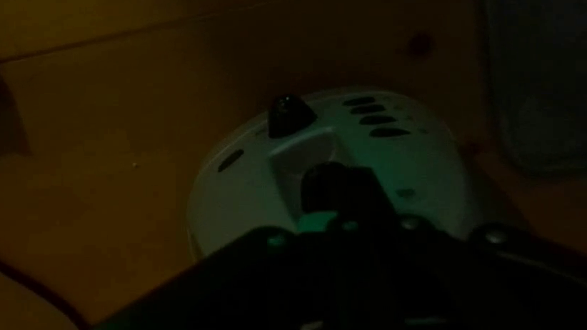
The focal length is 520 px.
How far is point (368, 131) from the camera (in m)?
0.219
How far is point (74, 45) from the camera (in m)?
0.298
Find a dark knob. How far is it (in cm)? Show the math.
Pixel: (292, 115)
Endpoints: (268, 124), (307, 105)
Size in pixels = sqrt((307 - 268)^2 + (124 - 105)^2) = 43 px
Actual size: about 2.0 cm
Distance = focal length * actual size / size in pixels = 520 * 2.0 / 43 = 24.2 cm
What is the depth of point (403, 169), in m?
0.190
